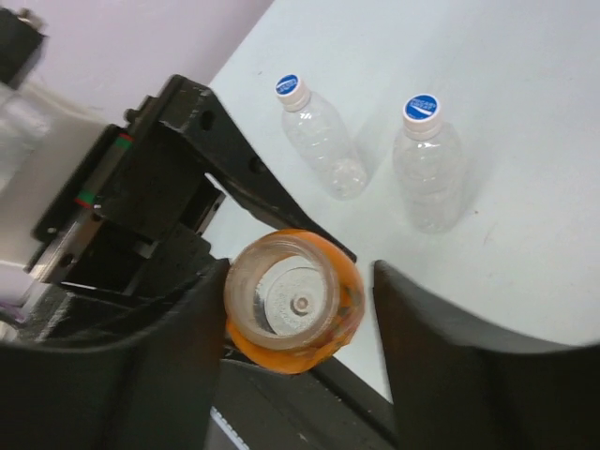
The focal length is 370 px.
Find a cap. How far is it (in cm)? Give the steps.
Pixel: (422, 112)
Endpoints: (419, 95), (424, 139)
Apparent span = √((424 - 419)² + (139 - 95)²) = 44 px
Physical span ≈ 3.5 cm
Depth = focal length · physical span / apparent span = 370 · 3.5 / 44 = 29.4 cm
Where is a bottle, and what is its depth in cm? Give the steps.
Pixel: (313, 126)
Endpoints: (299, 152), (341, 120)
Apparent span = √((341 - 299)² + (152 - 120)²) = 53 px
Physical span ≈ 6.1 cm
Depth = focal length · physical span / apparent span = 370 · 6.1 / 53 = 42.6 cm
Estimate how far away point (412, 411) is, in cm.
8.6
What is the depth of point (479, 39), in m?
0.54
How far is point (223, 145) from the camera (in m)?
0.15
